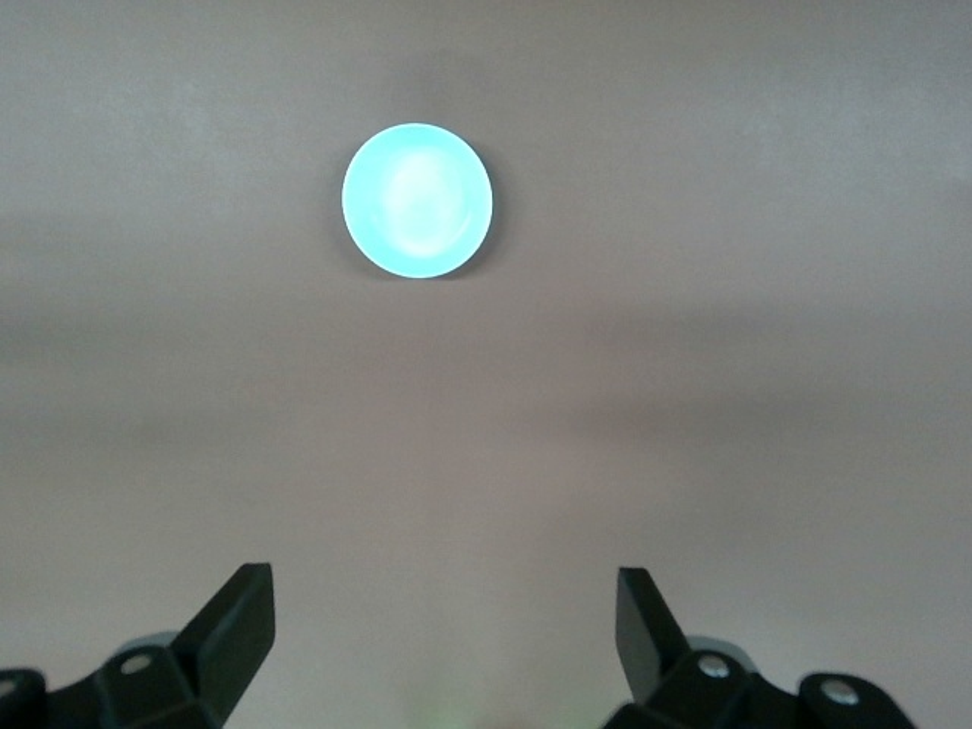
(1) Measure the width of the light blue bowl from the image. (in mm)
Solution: about 122 millimeters
